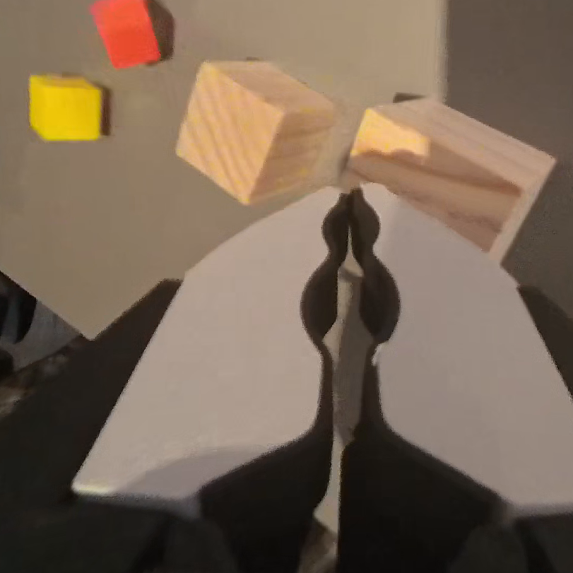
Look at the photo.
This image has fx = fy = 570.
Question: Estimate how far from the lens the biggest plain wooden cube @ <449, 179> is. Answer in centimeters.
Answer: It's about 15.4 cm away.

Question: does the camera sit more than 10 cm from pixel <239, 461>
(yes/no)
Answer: no

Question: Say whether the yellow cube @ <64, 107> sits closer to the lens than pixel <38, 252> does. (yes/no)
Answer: yes

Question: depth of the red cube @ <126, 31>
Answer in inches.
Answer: Close to 9.9 in.

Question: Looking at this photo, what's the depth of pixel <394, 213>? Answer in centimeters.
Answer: Somewhere near 11.2 cm.

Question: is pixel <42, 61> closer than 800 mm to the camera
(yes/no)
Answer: yes

